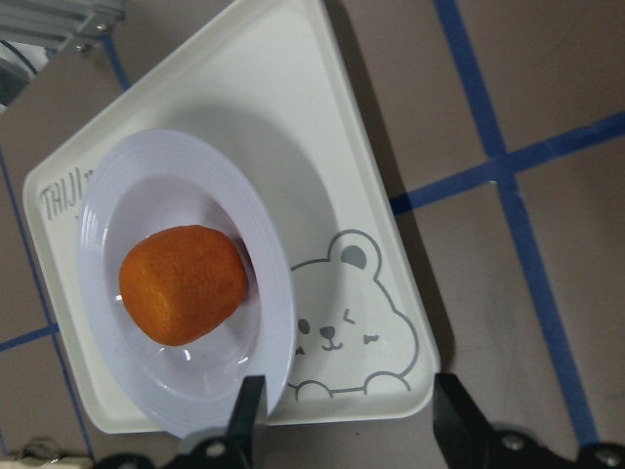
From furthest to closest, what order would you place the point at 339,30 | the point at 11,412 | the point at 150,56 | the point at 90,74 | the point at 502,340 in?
the point at 11,412 > the point at 90,74 > the point at 150,56 > the point at 339,30 > the point at 502,340

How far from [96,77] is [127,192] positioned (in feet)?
0.392

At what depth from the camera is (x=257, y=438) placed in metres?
0.132

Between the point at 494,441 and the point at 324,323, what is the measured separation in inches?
7.05

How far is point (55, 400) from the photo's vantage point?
50.4 centimetres

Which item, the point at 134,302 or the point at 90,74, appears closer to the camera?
the point at 134,302

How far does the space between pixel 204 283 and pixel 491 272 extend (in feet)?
0.525

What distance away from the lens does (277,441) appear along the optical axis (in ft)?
1.068

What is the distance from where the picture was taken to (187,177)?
0.948ft

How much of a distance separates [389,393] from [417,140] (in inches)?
5.80

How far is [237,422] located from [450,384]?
2.65 inches

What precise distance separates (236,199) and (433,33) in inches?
5.45

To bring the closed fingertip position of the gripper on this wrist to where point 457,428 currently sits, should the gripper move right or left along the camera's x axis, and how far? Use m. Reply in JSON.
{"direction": "right", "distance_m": 0.029}

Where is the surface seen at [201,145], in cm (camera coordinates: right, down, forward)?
(-7.0, -5.2, 27.2)

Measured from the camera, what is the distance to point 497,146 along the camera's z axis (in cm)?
21.3

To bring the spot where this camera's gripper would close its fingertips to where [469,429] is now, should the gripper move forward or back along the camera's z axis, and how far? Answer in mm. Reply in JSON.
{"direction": "back", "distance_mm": 42}

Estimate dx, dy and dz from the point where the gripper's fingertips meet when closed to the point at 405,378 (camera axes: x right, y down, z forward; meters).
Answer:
(0.039, 0.025, 0.100)

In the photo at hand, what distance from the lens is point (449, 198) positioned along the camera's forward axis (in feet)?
0.754

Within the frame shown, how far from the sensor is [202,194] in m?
0.304

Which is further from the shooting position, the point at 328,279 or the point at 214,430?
the point at 214,430

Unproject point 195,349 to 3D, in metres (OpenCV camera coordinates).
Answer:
(-0.096, 0.092, 0.354)

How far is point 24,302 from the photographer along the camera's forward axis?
1.675ft

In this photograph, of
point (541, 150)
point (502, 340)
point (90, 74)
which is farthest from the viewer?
point (90, 74)

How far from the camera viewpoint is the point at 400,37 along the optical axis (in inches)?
9.08

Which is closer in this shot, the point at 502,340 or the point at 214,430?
the point at 502,340

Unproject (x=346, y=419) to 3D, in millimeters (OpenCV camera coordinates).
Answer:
(17, 115, 275)

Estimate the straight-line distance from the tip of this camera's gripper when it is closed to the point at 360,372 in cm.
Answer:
12.0
